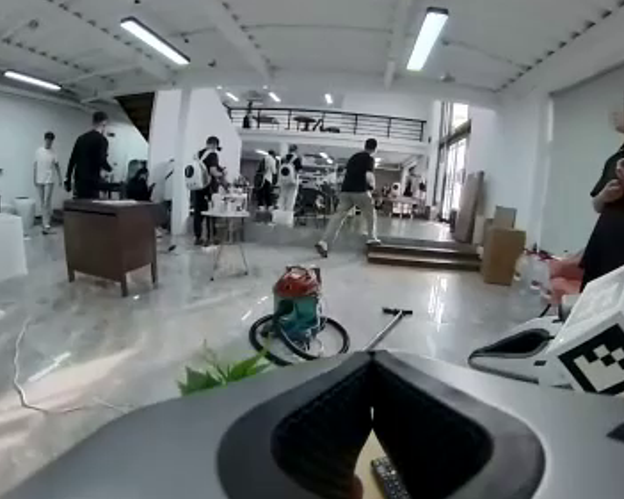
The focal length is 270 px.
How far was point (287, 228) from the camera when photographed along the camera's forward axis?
4.483 m

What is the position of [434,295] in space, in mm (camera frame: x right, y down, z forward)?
(1245, 501, 2569)

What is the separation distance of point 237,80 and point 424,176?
12.652 feet

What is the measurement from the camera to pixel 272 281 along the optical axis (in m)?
2.852

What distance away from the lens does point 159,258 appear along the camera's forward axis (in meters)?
3.272

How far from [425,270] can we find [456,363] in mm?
2126

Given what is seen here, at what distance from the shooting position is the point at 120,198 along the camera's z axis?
14.971 feet

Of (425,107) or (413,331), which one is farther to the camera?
(425,107)

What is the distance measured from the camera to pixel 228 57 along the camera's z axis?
3.464 metres

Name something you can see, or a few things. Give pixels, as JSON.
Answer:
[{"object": "black remote", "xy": [399, 498]}]

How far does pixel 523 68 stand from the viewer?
2.320 m

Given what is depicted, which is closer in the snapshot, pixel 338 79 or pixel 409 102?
pixel 338 79

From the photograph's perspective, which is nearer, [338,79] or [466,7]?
[466,7]

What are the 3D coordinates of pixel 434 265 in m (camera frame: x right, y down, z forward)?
(1.744, 0.257, 3.590)

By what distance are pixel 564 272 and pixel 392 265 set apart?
88.00 inches

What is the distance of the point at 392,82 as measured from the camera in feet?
11.373

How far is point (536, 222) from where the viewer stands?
2.661 metres

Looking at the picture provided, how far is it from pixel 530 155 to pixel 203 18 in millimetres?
4413
